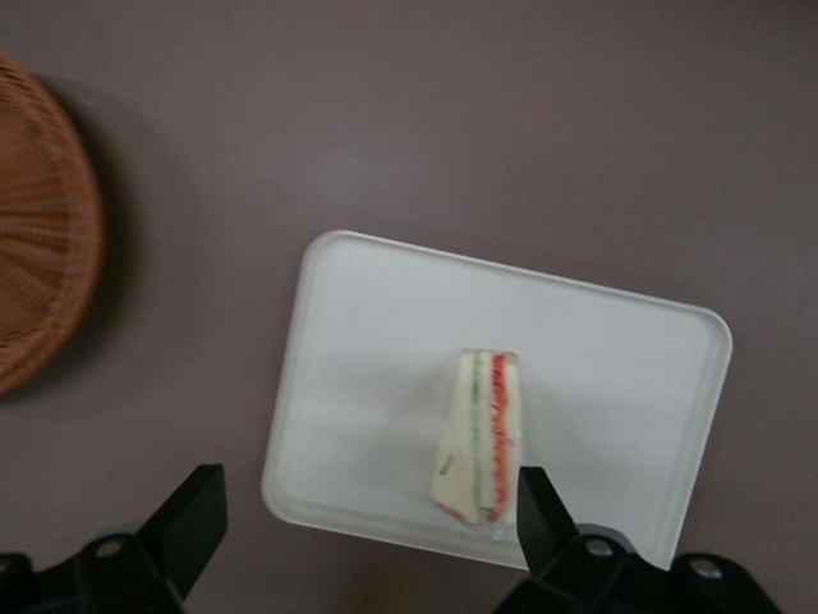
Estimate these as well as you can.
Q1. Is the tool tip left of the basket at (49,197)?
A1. no

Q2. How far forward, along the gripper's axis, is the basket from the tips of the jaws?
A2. approximately 11 inches

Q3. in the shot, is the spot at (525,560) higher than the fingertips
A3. no

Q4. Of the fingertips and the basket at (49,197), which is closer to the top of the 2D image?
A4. the basket at (49,197)

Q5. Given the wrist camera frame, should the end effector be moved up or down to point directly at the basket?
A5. up

